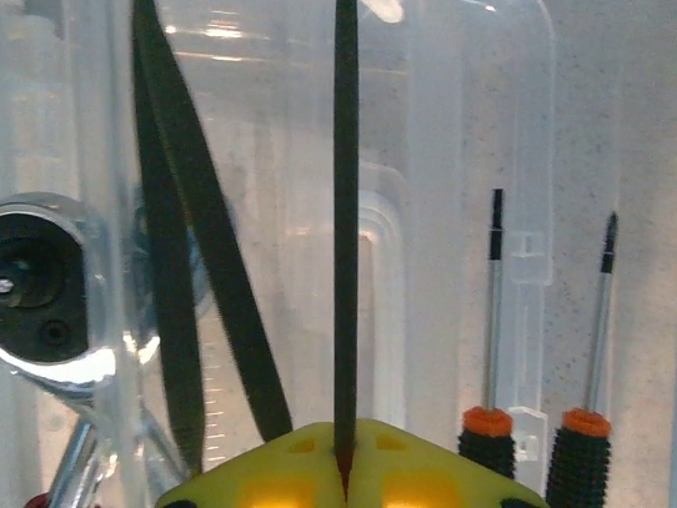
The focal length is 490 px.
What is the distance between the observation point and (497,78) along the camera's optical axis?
237mm

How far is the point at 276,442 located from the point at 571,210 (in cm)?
22.6

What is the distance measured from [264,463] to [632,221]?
0.266 m

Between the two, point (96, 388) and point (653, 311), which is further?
point (653, 311)

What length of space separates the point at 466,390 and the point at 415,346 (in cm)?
3.8

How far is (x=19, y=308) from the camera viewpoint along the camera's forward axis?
8.9cm

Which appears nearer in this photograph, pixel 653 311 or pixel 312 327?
pixel 312 327

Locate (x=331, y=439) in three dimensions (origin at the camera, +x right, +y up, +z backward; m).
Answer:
(-0.001, -0.031, -0.080)

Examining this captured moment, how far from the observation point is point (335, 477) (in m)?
0.068

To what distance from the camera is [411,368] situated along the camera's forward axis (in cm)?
23.1

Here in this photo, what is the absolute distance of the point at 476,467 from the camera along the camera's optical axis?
70 millimetres

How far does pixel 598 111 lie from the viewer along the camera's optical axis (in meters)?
0.256

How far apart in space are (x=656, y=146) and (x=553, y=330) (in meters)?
0.119

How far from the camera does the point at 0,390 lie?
179mm

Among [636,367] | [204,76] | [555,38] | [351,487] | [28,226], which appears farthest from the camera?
[636,367]

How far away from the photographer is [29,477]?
0.184m

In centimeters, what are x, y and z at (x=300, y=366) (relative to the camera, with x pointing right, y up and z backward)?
(-1.7, -4.9, -21.4)

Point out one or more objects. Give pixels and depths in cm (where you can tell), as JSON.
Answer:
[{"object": "ratchet", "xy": [25, 280], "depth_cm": 8.8}, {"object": "thin black blade", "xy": [346, 211]}]
